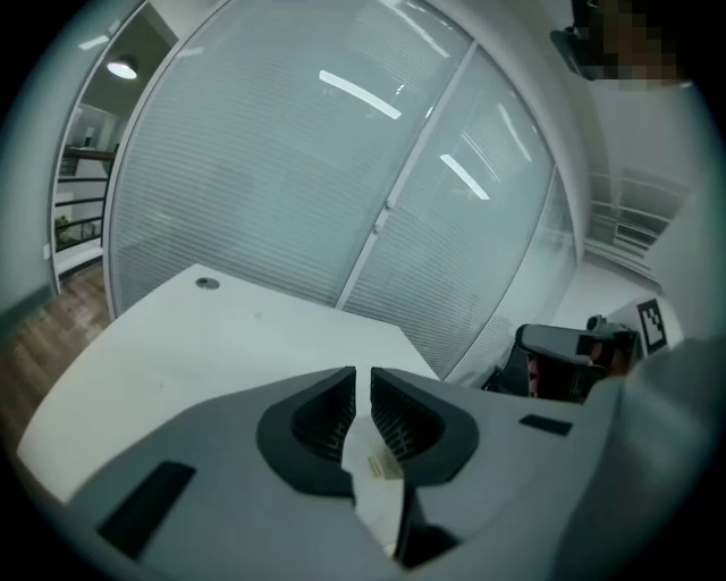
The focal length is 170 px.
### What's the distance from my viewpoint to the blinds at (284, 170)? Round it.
18 inches

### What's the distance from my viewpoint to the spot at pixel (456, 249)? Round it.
31 inches

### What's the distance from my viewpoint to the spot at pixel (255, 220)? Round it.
20 inches

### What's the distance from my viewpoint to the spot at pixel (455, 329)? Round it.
40 inches

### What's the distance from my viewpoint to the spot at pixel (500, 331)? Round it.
49 inches

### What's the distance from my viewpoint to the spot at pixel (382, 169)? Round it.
22 inches

